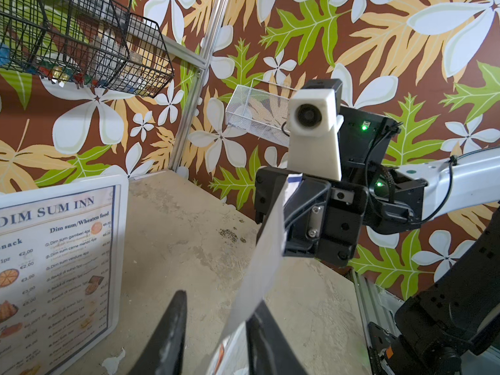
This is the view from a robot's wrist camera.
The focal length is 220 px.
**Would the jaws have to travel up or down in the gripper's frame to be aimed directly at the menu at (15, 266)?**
down

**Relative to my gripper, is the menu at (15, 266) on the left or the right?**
left

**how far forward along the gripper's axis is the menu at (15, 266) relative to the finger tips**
approx. 2.8 in

